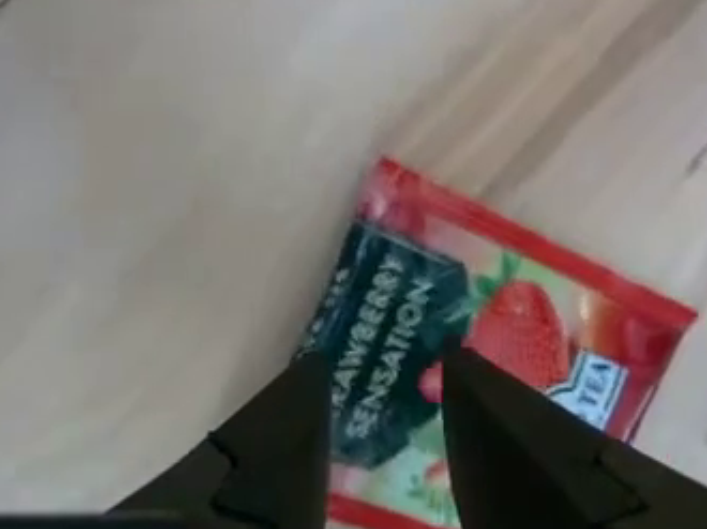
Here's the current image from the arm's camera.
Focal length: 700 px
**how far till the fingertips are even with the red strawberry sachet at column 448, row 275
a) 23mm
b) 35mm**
a)

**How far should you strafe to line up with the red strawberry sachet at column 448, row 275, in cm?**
Right 1.2cm

